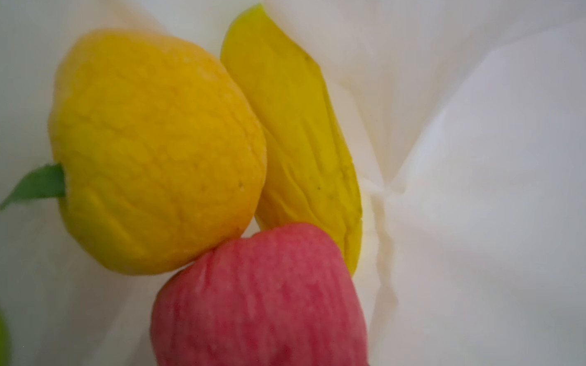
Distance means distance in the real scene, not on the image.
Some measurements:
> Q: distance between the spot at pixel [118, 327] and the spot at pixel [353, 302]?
Around 4.2 inches.
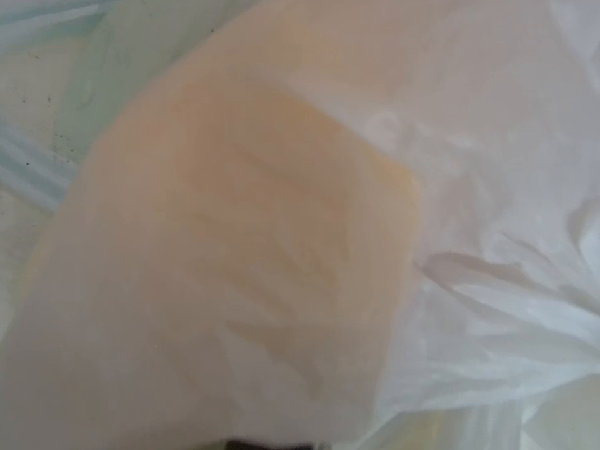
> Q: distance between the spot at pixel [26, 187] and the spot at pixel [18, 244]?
Around 0.7 inches.
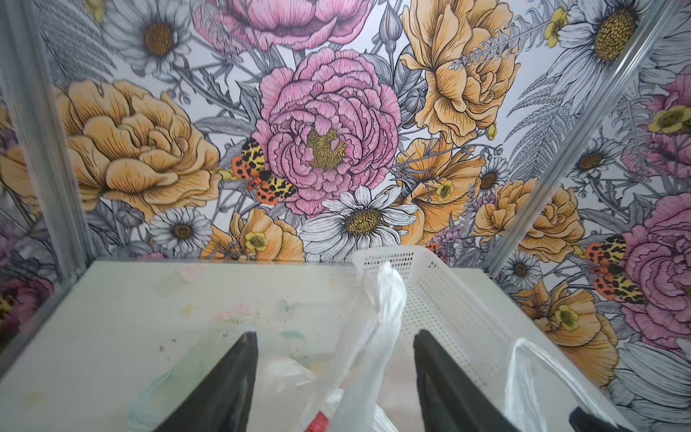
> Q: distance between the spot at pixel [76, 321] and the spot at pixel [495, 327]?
Around 31.0 inches.
